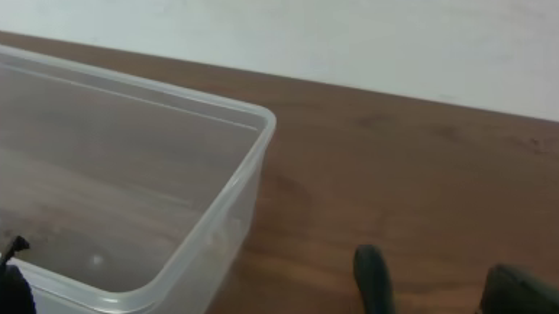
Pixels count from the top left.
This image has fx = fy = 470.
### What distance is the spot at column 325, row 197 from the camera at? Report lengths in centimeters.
41.4

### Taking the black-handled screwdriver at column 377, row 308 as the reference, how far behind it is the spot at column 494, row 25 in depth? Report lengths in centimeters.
24.0

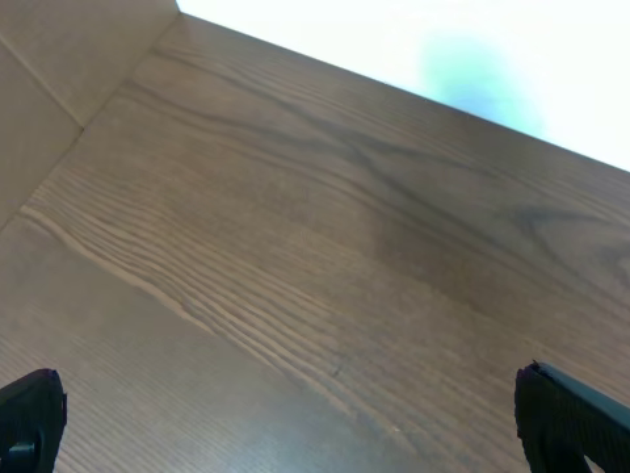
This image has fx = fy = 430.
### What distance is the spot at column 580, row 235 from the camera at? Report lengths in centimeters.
43.6

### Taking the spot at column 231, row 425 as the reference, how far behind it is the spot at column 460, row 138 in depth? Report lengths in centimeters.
9.4

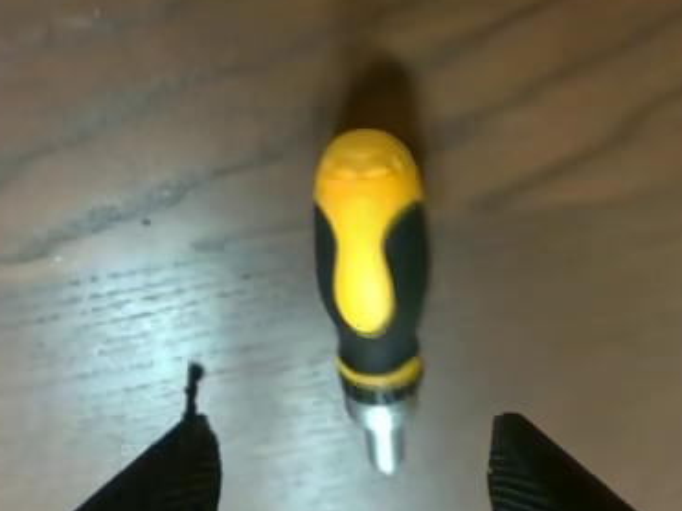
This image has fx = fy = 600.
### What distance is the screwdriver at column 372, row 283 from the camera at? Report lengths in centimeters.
14.2

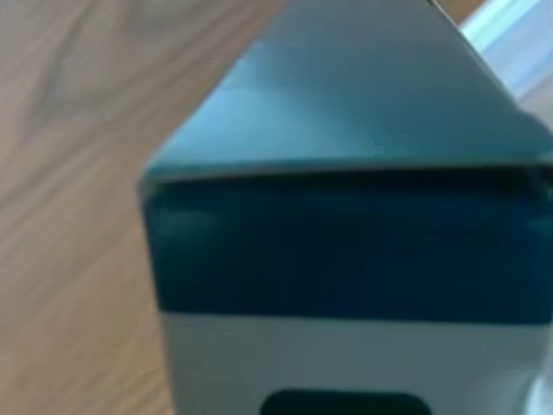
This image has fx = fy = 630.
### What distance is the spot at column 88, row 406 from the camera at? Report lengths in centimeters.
42.1

